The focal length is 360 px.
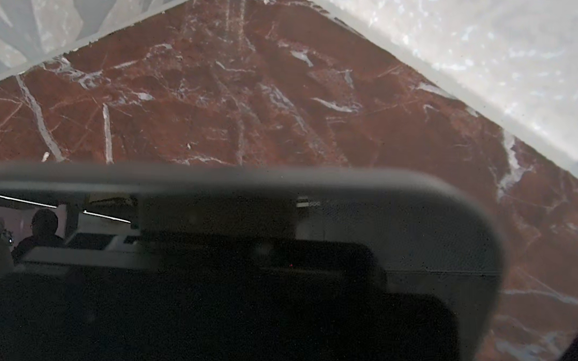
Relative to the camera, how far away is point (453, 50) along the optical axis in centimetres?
37.2

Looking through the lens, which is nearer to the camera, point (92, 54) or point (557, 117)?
point (92, 54)

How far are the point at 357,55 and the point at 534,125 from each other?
14.5cm

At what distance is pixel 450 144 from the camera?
0.307 metres

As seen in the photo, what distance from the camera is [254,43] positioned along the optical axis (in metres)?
0.342

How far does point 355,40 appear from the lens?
0.364 meters

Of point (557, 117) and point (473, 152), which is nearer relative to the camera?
point (473, 152)

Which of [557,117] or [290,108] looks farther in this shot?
[557,117]

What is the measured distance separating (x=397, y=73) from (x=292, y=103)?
9.7cm

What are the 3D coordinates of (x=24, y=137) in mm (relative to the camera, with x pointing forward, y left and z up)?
(236, 198, 32)

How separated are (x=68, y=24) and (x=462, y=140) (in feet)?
1.264

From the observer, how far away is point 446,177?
287 millimetres

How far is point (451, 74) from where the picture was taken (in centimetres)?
38.1

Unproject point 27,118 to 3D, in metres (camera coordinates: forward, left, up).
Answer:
(0.246, 0.203, 0.048)

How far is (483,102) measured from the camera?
1.211 feet

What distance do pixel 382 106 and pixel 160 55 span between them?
0.620 feet

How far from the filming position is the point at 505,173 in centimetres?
29.8

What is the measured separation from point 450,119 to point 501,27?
0.079m

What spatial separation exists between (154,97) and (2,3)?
0.189m

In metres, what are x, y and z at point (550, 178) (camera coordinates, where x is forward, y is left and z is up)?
(0.302, -0.168, -0.002)

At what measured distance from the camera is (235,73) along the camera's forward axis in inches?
12.38
